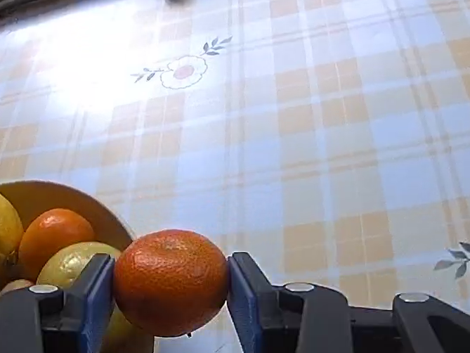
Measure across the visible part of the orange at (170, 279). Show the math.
Real size ≈ 2.8 cm
Edge pixels: (170, 230), (170, 336)
Size in the image = 336 - 230 = 106 px
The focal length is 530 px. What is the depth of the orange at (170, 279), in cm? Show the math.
Distance from the camera = focal length * real size / size in the image = 530 * 2.8 / 106 = 14.0 cm
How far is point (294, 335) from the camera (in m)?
0.09
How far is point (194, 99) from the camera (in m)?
0.32
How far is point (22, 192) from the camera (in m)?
0.28
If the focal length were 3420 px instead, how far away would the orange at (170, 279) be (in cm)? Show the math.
Distance from the camera = focal length * real size / size in the image = 3420 * 2.8 / 106 = 90.3 cm
